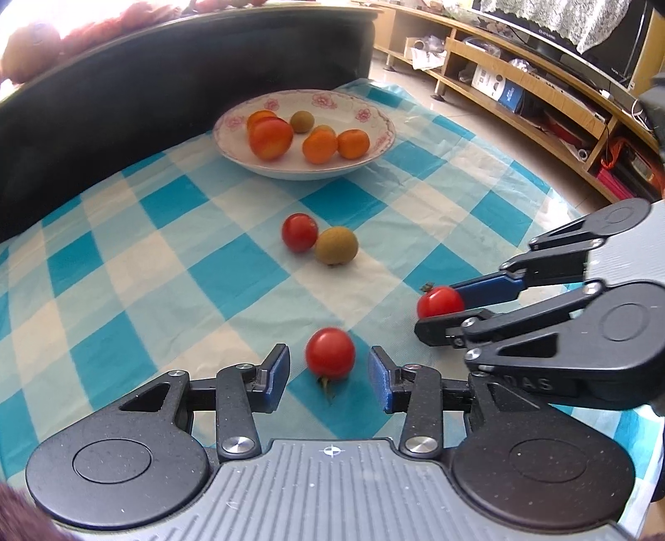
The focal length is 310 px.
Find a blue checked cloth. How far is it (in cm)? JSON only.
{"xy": [167, 267], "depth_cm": 20.0}
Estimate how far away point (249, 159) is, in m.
0.259
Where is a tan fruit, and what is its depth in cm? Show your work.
Position in the image: (336, 246)
Edge pixels: (314, 245), (358, 245)
Apparent span = 358 - 314 = 44 px
Physical span ≈ 2.9 cm
Distance = focal length × physical span / apparent span = 310 × 2.9 / 44 = 20.4 cm
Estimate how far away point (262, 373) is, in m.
0.105
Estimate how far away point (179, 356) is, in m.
0.164
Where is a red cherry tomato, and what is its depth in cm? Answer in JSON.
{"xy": [331, 350], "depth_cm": 15.2}
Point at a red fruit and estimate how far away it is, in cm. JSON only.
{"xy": [442, 299], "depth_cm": 15.9}
